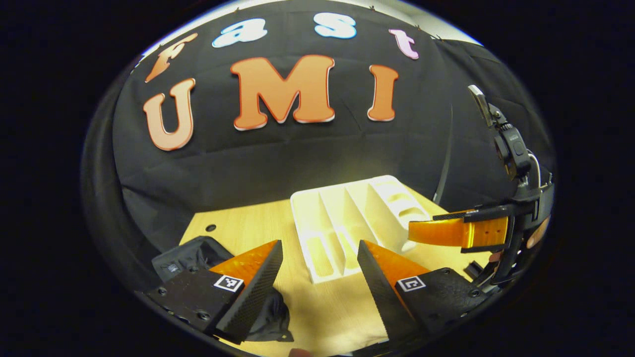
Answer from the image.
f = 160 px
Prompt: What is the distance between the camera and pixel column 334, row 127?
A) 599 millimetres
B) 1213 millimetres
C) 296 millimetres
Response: A

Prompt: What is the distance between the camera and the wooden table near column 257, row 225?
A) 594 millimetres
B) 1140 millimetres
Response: A

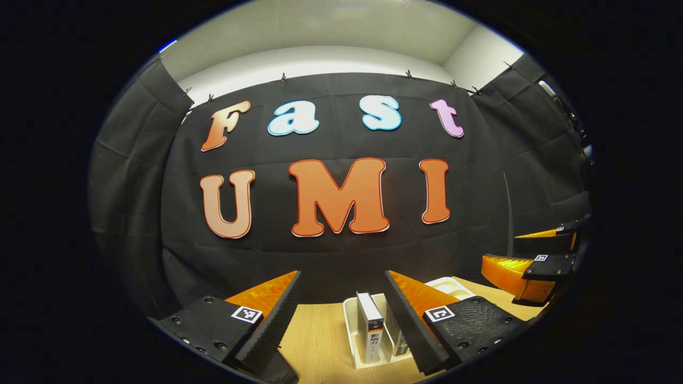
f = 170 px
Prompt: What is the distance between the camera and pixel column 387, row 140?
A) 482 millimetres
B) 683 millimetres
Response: B

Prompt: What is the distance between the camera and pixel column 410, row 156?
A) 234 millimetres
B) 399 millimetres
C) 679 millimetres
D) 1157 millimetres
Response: C

